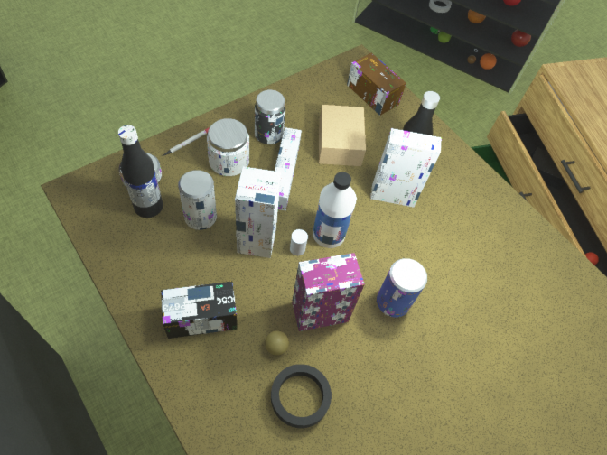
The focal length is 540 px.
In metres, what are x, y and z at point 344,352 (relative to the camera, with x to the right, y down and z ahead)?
(0.075, 0.228, 0.983)

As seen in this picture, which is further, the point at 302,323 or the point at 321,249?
the point at 321,249

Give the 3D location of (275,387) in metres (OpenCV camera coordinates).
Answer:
(-0.049, 0.273, 0.915)

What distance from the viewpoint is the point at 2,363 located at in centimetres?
98.0

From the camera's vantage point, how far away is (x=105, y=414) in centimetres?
167.9

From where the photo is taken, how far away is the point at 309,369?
93.7 cm

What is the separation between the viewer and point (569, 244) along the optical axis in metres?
1.15

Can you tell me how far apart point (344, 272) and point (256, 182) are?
0.22 metres

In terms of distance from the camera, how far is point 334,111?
1212mm

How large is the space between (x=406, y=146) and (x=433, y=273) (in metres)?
0.26

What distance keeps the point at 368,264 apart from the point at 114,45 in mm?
2023

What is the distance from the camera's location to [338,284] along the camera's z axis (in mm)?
869

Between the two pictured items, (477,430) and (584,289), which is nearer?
(477,430)

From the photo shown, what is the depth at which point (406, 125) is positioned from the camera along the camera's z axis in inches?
42.76

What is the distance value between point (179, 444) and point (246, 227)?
995mm

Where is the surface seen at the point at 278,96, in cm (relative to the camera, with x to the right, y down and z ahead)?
(-5.3, -28.1, 114.7)

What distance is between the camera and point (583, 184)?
1506mm

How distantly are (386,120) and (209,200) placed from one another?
1.669 ft

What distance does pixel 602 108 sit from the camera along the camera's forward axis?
5.044 feet

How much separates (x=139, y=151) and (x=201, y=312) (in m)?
0.31
